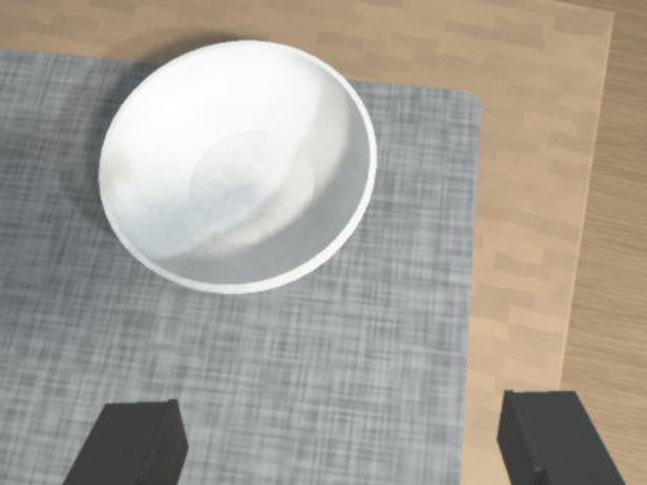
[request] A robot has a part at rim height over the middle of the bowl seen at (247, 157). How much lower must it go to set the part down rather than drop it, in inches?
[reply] 1.3
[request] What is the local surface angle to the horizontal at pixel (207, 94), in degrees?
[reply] 41
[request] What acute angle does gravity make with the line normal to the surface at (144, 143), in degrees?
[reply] 47
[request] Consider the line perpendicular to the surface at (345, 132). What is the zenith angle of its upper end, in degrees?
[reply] 45
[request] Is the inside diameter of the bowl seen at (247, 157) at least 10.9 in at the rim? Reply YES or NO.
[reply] NO
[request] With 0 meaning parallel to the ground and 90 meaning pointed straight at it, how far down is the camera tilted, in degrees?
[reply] 71
